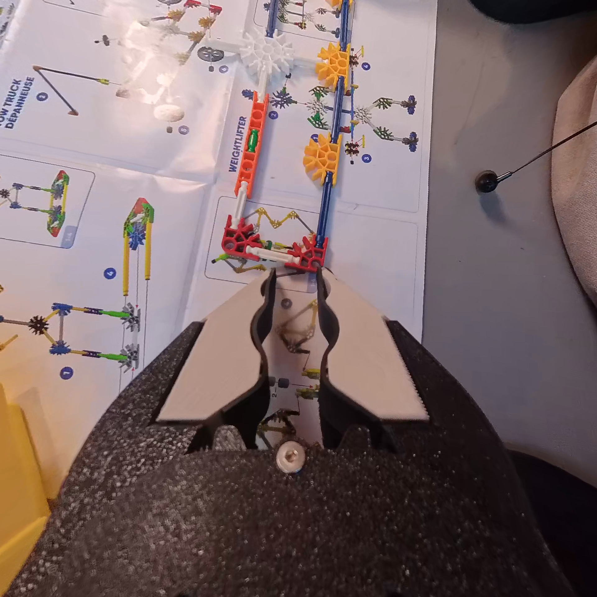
Q: Distance of the red connector located at (307,255) from the lens? Tell me briefly.
A: It's 0.158 m away.
Q: What distance is there between the red connector located at (307,255) and the surface at (588,367)? Tell me briefly.
A: About 0.198 m, straight-line.
Q: Looking at this photo, would you say the surface at (425,357) is nearer to the camera than the surface at (86,158)?
A: yes
Q: need distance the instruction sheet located at (97,145) to the surface at (425,357)
Tell me briefly.
A: My estimate is 0.220 m.
Q: Between the surface at (2,152) and the surface at (69,451), which is nearer the lens? Tell me briefly.
A: That would be the surface at (69,451).
Q: distance from camera to the instruction sheet located at (97,145)? Tell me briefly.
A: That's 0.160 m.
Q: How far off is the surface at (588,367) from whoever took this picture? Tell me briefly.
A: About 0.164 m.
Q: Out of the surface at (165,262) and the surface at (451,168), which is closer in? Tell me briefly.
A: Should be the surface at (165,262).
